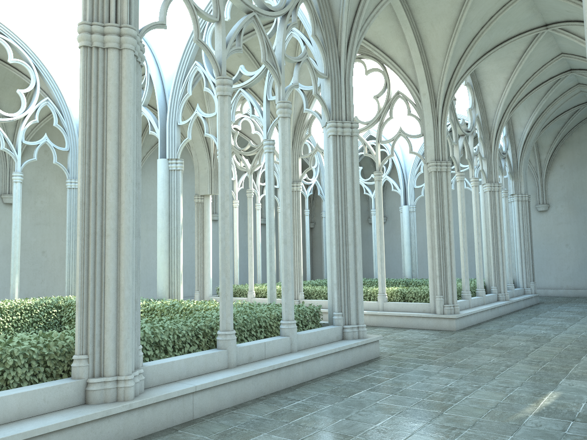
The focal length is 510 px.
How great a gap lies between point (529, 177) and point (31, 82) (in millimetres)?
20279

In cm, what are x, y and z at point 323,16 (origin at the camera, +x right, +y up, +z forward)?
(51, 352, 878)

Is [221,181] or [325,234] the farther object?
[325,234]

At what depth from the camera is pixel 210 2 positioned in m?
11.0

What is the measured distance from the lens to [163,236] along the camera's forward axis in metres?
11.3

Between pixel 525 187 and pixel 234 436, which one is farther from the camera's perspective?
pixel 525 187

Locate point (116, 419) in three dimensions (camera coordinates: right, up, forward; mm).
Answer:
(-1621, -1831, 4659)

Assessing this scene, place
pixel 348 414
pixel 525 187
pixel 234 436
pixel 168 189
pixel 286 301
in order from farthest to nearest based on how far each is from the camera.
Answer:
pixel 525 187 → pixel 168 189 → pixel 286 301 → pixel 348 414 → pixel 234 436

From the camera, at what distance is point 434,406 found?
5675 millimetres

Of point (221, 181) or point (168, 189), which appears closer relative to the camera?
point (221, 181)

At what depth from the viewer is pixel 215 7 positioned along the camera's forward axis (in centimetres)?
672

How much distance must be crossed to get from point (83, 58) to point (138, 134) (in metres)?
0.90

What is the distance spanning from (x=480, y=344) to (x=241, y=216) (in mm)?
16961

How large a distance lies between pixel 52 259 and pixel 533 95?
58.2 feet

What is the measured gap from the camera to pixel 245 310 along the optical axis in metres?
7.49

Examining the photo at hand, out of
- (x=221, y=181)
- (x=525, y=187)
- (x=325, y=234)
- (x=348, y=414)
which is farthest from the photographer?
(x=325, y=234)

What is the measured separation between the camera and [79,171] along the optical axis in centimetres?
496

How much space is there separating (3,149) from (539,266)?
21153 mm

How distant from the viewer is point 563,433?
4.71 metres

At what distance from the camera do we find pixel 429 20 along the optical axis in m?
11.7

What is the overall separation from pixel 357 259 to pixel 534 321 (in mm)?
7267

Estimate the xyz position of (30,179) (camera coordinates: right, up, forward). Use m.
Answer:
(-8.87, 1.36, 17.12)

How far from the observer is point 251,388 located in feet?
20.1
